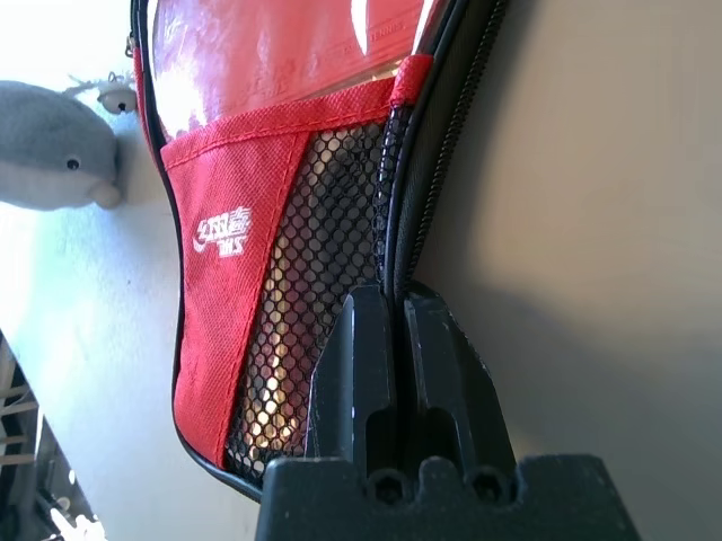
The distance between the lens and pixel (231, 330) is 0.141 m.
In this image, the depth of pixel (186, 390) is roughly 0.157 m.
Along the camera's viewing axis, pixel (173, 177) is 0.171 m out.
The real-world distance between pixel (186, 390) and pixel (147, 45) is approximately 0.154 m.
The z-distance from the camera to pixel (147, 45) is 0.199 m.
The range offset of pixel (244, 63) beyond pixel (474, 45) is 0.050 m.
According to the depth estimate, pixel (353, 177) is 0.126 m from the camera.
